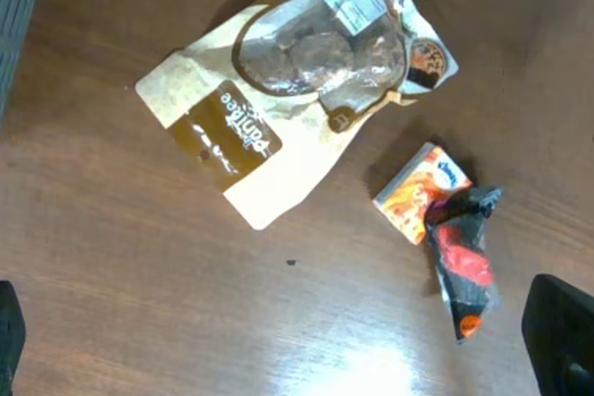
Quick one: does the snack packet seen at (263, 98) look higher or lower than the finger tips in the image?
higher
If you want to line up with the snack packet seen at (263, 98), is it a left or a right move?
left
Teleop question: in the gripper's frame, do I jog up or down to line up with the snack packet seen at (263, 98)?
down
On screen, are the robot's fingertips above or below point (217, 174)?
below
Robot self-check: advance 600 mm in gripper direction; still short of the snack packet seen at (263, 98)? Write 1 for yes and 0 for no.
0
